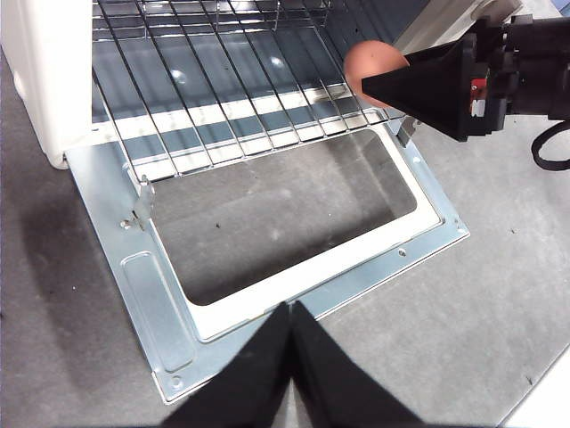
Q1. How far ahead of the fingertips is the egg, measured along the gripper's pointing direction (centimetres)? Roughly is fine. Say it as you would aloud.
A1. twenty-three centimetres

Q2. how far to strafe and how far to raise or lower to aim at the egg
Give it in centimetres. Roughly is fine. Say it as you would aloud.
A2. six centimetres right; seven centimetres up

